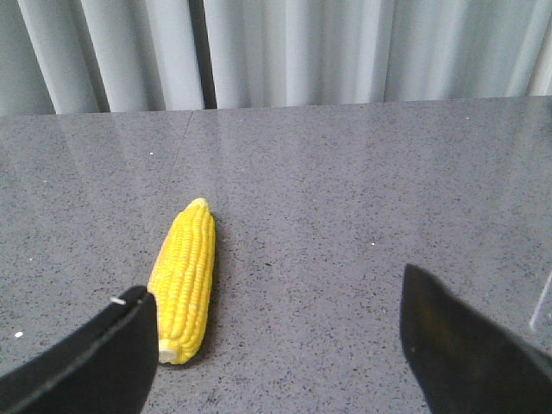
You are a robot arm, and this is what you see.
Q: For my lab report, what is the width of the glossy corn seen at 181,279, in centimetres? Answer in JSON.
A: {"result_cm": 4.7}
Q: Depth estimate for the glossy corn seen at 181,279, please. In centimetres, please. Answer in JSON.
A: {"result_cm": 32.8}
